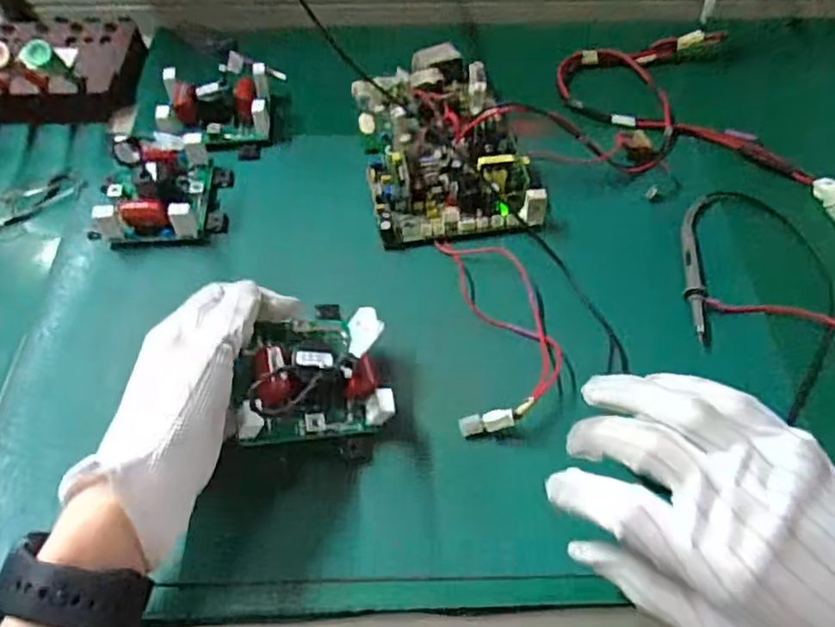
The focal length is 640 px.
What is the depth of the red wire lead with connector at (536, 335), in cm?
42.2
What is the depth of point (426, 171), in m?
0.497
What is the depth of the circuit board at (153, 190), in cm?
46.8
